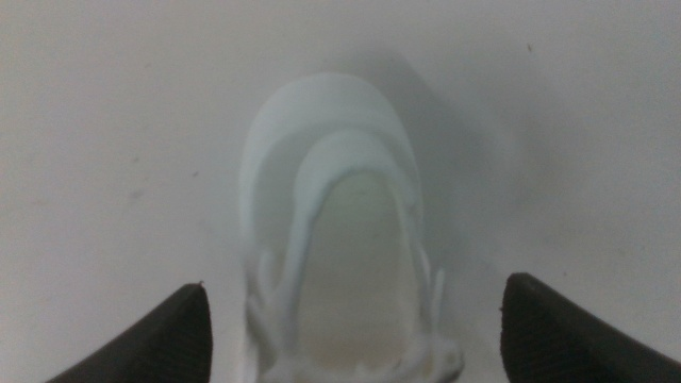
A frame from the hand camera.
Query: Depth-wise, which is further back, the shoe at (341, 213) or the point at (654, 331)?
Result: point at (654, 331)
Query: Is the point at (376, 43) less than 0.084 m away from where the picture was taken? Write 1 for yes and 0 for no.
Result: 0
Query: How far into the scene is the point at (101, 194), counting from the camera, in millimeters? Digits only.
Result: 130
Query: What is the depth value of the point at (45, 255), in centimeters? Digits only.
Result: 13.1
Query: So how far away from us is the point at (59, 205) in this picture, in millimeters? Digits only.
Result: 129
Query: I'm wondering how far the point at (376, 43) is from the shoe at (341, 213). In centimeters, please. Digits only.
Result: 4.8
